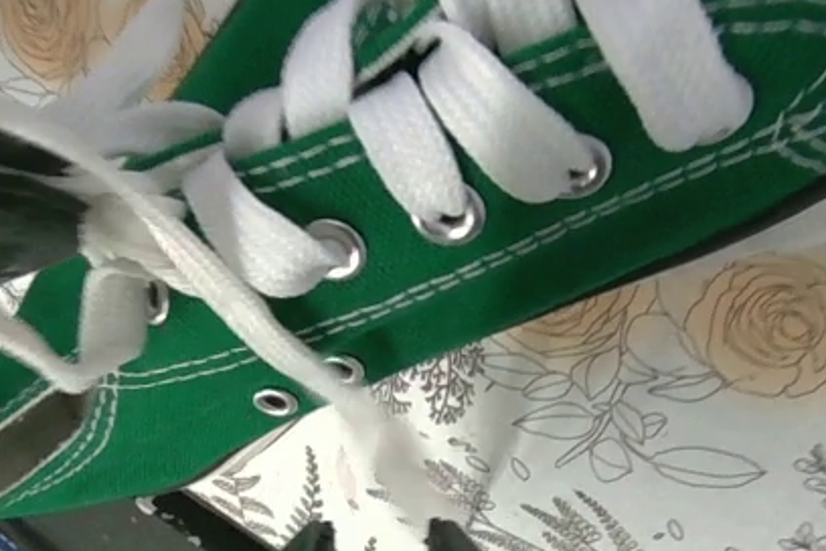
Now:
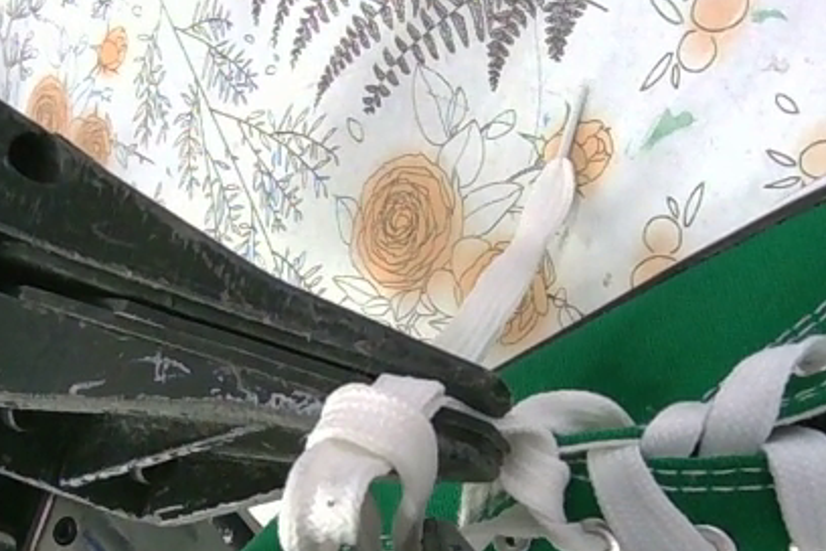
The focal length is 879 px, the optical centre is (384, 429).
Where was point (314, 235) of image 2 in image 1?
out of view
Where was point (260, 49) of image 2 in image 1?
out of view
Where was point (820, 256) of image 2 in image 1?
out of view
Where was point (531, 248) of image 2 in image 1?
out of view
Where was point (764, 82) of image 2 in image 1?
out of view
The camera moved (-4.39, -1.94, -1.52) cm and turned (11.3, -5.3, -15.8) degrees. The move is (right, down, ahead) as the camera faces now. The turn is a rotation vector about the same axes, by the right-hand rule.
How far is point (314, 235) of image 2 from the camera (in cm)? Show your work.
Match in image 1: out of view, so can't triangulate
Depth ≈ 28.0 cm
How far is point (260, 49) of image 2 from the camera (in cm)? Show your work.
Match in image 1: out of view, so can't triangulate
Depth ≈ 29.4 cm
